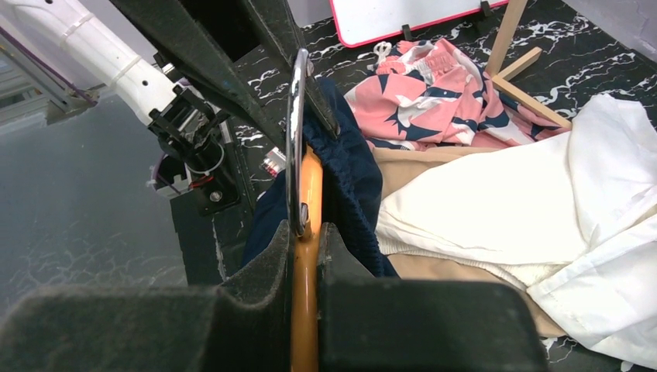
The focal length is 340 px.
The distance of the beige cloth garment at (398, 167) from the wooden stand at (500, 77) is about twenty-three centimetres.
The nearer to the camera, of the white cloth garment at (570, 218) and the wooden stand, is the white cloth garment.
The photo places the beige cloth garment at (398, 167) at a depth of forty-eight centimetres.
